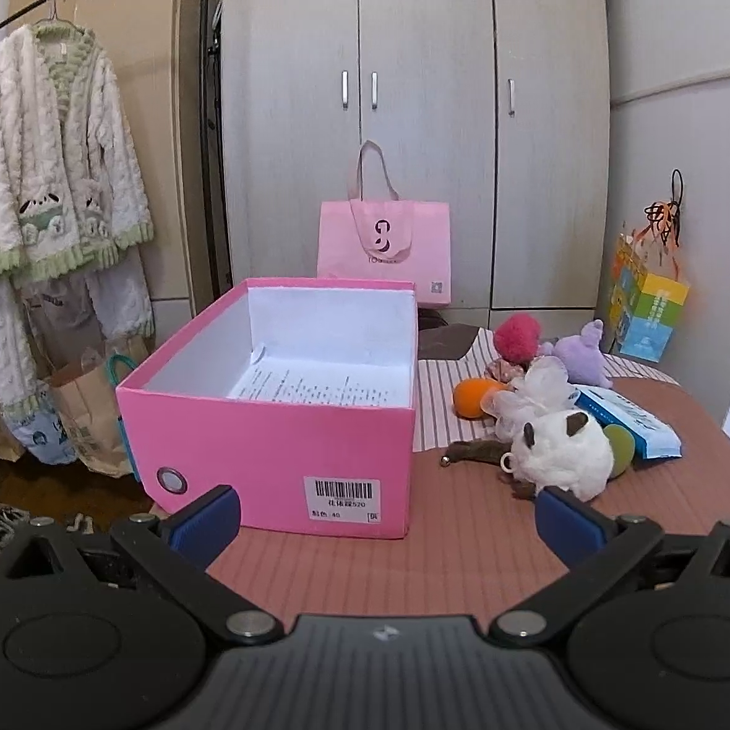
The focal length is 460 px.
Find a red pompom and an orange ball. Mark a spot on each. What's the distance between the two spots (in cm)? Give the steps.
Red pompom: at (517, 339), depth ≈ 48.2 cm
Orange ball: at (469, 392), depth ≈ 45.1 cm
Difference across the image ≈ 8.2 cm
Depth difference = 48.2 - 45.1 = 3.1 cm
Straight-line distance = sqrt(difference across the image^2 + depth difference^2) = sqrt(8.2^2 + 3.1^2) = 8.8 cm
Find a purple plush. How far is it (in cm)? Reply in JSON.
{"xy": [579, 353], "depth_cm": 47.4}
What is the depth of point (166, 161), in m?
1.105
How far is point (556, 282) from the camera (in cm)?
125.0
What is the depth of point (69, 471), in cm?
132.6
